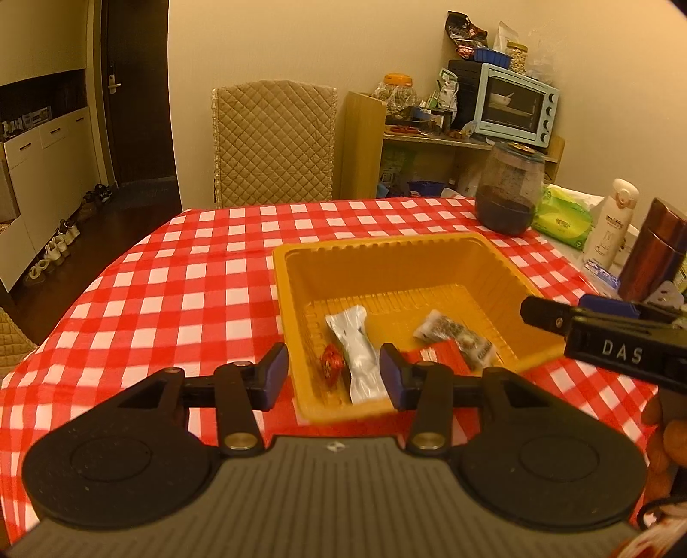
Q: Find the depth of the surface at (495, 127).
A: Roughly 42.1 inches
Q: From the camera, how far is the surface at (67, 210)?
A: Roughly 71.1 inches
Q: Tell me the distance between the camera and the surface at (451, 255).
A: Roughly 15.5 inches
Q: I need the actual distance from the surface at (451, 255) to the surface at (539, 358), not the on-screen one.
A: Roughly 7.6 inches
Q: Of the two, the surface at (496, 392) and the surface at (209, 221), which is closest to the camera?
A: The surface at (496, 392)
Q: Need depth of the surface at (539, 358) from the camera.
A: Roughly 9.0 inches
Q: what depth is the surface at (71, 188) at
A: Roughly 72.6 inches
